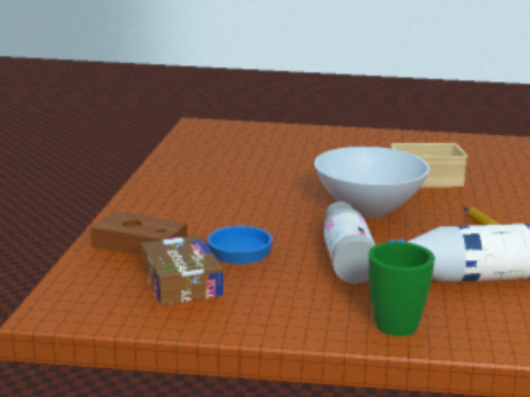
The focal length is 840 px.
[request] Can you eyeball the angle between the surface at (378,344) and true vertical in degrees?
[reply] 90
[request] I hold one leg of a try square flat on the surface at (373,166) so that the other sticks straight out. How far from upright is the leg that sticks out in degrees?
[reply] 57
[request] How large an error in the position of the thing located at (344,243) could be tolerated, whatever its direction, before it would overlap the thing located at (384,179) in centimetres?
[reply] 2
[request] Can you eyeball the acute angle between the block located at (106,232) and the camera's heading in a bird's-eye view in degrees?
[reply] 68
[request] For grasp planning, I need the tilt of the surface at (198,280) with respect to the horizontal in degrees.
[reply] 89
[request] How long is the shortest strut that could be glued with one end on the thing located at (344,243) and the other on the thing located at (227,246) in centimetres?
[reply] 5
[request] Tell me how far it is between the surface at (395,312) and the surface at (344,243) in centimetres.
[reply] 11
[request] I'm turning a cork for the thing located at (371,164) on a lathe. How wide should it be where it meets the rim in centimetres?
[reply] 12
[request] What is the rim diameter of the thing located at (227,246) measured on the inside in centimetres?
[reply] 6
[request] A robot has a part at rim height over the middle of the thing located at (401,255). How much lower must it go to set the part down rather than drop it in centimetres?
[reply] 6
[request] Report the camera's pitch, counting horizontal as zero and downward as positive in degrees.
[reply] 22
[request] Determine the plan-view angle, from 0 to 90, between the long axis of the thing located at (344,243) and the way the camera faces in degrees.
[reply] 4
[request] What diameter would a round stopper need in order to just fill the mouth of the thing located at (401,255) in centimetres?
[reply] 5
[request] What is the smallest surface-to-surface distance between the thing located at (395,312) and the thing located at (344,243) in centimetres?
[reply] 5
